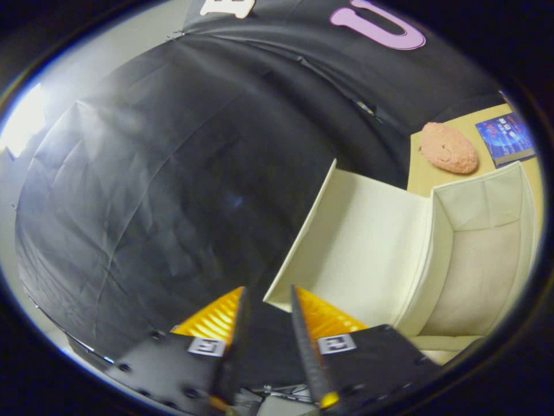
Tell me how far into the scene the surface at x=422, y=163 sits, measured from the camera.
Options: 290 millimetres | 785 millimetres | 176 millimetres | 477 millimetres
477 millimetres

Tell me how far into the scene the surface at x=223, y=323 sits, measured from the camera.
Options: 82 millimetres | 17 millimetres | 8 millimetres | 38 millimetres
82 millimetres

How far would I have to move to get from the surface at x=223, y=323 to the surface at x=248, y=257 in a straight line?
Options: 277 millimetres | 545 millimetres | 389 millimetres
389 millimetres

